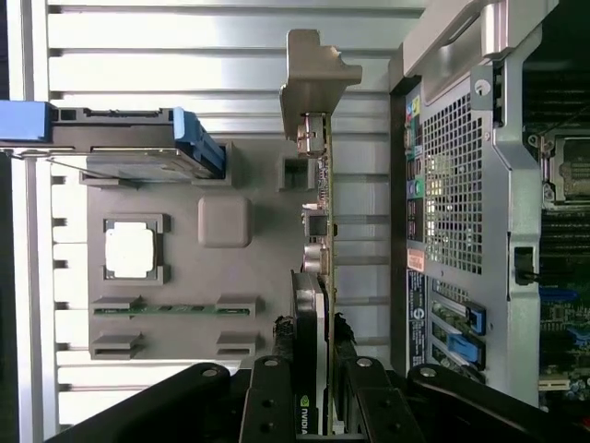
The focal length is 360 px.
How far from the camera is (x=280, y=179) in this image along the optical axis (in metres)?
0.302

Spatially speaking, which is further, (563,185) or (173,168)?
(563,185)

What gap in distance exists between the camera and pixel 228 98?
1.132 feet

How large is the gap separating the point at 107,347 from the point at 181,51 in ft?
0.918

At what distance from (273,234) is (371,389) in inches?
10.13

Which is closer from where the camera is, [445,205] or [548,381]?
[445,205]

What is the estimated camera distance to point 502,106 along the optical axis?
0.199 m

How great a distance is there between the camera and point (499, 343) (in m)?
0.193

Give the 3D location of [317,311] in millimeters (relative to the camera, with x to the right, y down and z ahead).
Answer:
(9, 32, 137)

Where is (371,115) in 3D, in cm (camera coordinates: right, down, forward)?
(7.5, -10.6, 34.8)

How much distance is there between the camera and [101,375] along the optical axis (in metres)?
0.349

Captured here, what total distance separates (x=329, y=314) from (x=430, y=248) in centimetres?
17.3

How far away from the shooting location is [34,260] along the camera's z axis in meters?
0.343

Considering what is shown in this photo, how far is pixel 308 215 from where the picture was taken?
0.500 ft

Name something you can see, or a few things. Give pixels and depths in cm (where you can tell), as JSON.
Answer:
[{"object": "gpu", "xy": [324, 185]}, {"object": "tray", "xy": [185, 268], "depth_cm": 34.1}]

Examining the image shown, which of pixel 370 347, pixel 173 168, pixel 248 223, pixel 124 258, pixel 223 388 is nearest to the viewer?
pixel 223 388

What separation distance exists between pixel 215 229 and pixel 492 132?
16.2cm

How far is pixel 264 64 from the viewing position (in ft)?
1.131
